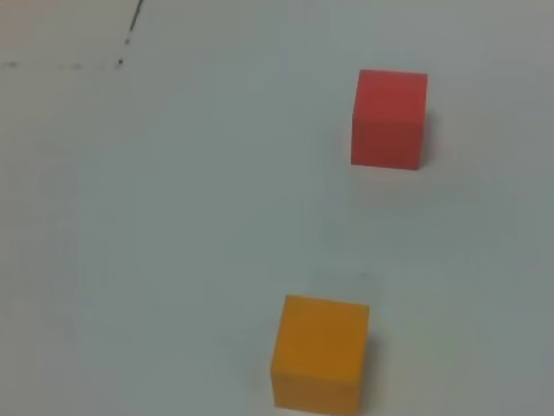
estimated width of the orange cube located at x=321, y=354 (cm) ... 4
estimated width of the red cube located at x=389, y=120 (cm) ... 4
